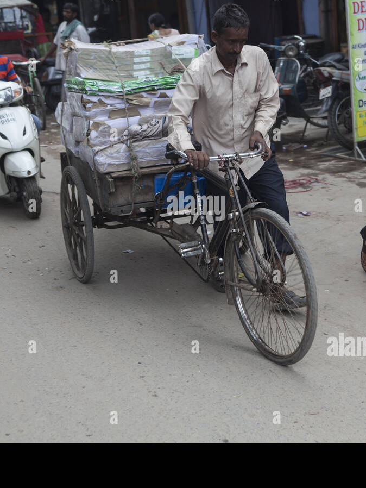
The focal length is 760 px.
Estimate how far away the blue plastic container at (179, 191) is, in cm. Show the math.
Edge pixels: (154, 192), (205, 192)
Real size: about 32.3 cm
Size in pixels = 205 - 154 = 51 px
Distance = focal length * real size / size in pixels = 760 * 32.3 / 51 = 481.3 cm
